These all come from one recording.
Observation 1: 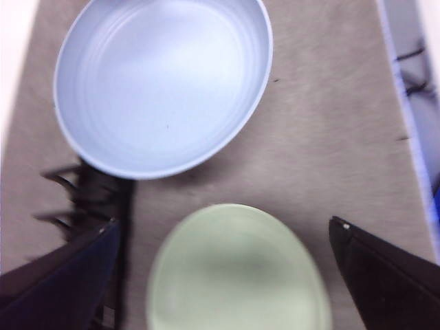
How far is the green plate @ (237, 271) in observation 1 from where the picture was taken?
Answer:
34.1 cm
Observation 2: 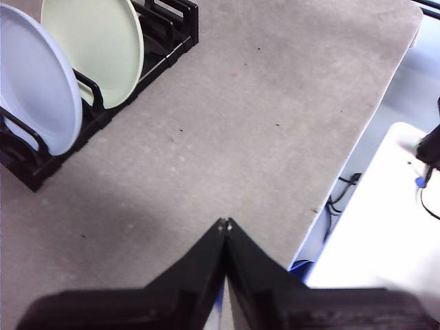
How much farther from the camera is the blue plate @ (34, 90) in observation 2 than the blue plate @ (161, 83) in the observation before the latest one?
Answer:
13.4 cm
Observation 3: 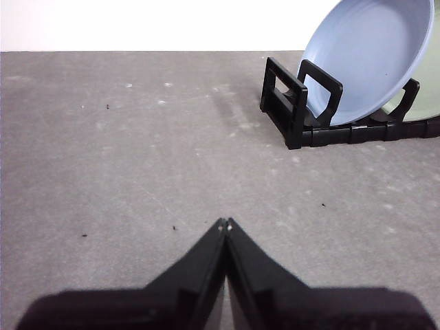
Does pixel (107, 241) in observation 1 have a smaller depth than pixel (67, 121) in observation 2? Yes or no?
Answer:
yes
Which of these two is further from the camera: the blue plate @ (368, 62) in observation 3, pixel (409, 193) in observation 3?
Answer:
the blue plate @ (368, 62) in observation 3
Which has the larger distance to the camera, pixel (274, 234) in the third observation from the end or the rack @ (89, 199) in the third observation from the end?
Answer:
the rack @ (89, 199) in the third observation from the end
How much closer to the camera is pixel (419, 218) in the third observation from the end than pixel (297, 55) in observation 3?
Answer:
44.5 cm
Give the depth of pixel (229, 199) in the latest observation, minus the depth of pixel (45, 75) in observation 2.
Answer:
-11.5 cm
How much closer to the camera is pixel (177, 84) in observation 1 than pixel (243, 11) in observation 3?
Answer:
37.3 cm
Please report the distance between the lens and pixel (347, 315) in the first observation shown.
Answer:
7.2 cm
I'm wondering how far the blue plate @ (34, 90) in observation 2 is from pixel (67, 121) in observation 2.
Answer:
6.7 cm
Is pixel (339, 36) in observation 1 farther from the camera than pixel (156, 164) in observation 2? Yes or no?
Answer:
no
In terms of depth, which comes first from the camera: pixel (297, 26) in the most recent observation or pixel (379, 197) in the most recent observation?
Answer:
pixel (379, 197) in the most recent observation
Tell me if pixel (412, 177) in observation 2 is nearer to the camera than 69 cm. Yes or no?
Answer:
yes
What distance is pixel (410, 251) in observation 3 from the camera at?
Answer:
26.4 cm
